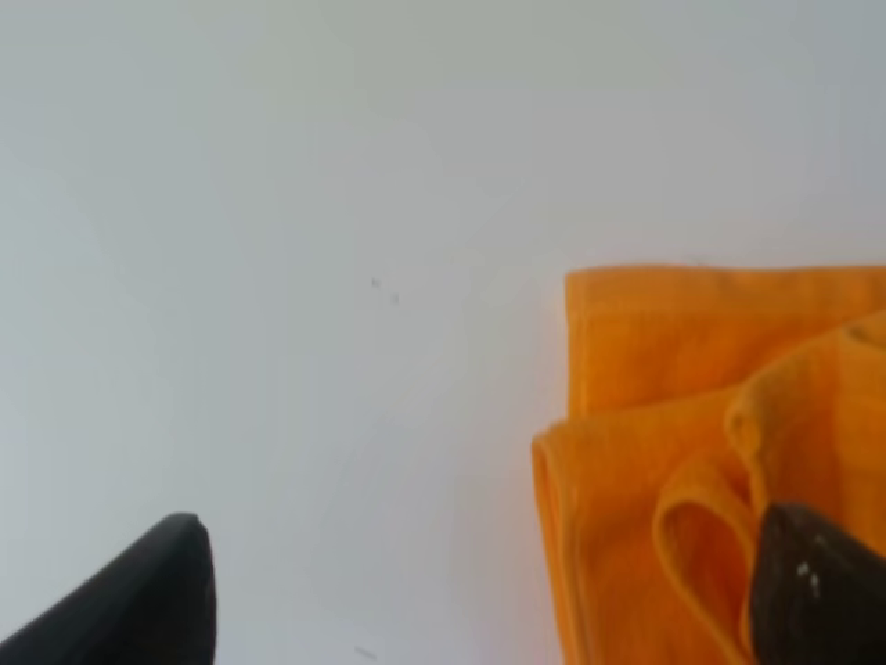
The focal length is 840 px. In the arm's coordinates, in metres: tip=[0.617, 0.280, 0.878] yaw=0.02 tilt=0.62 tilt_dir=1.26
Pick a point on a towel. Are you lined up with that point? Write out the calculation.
Towel: pixel (665, 459)
Spot straight below the gripper: (351, 515)
Offset right in the image ~ 0.085 m
Offset up in the image ~ 0.016 m
Image right, in the arm's axes = (cos(yaw), sin(yaw)) = (cos(0.02), sin(0.02)) = (1.000, 0.020)
Image up, in the arm's axes = (-sin(yaw), cos(yaw)) = (-0.020, 1.000)
Move = offset right * image right + offset up * image up = 0.085 * (1.000, 0.020) + 0.016 * (-0.020, 1.000) = (0.085, 0.018) m
Target = tip + move = (0.617, 0.280) + (0.085, 0.018) = (0.702, 0.298) m
Length of the move = sqrt(0.085**2 + 0.018**2) = 0.087 m
Lined up (within 0.02 m)? 0.087 >= 0.02, so no
